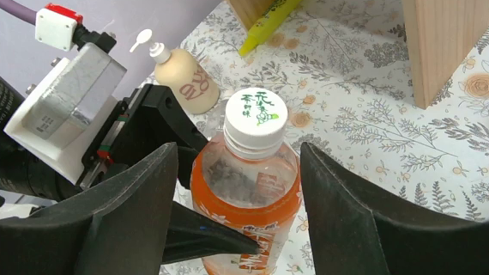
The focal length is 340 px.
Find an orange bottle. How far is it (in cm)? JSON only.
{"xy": [245, 174], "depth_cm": 17.9}
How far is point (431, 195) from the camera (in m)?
0.402
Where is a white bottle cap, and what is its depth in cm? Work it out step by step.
Position in the image: (256, 113)
Opposite edges: (252, 159), (259, 88)
Apparent span = sqrt((259 - 252)^2 + (159 - 88)^2) = 71 px
Real span: about 3.5 cm
Depth = focal length * real span / apparent span = 340 * 3.5 / 71 = 16.8 cm
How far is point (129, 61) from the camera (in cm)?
80.8
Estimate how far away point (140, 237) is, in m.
0.095
